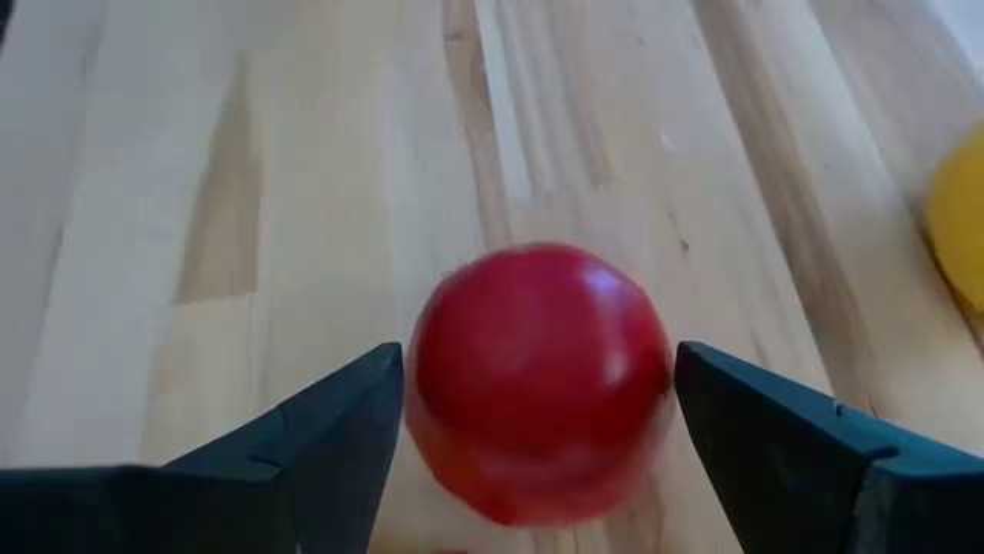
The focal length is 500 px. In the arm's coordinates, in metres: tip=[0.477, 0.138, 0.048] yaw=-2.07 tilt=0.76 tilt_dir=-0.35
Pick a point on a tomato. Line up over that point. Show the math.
Tomato: pixel (537, 377)
Where the gripper would land: (549, 363)
Error right in the image ~ -0.003 m
Error up in the image ~ -0.004 m
Image right, in the arm's axes = (cos(yaw), sin(yaw)) = (cos(-2.07), sin(-2.07)) = (-0.479, -0.878)
Image up, in the arm's axes = (-sin(yaw), cos(yaw)) = (0.878, -0.479)
Move = error right * image right + error up * image up = -0.003 * (-0.479, -0.878) + (-0.004) * (0.878, -0.479) = (-0.002, 0.005) m
New position = tip + move = (0.477, 0.138) + (-0.002, 0.005) = (0.475, 0.143) m
Length of the move = sqrt((-0.002)**2 + 0.005**2) = 0.005 m
Lined up already (within 0.02 m)? 0.005 < 0.02, so yes
